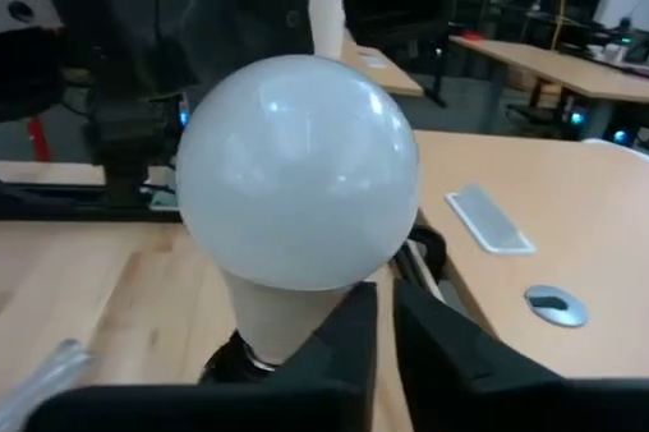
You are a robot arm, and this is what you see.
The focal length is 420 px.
The frosted white lightbulb @ (x=295, y=173) is approximately 57 millimetres in width.
Looking through the camera, the frosted white lightbulb @ (x=295, y=173) is about 86 millimetres away.
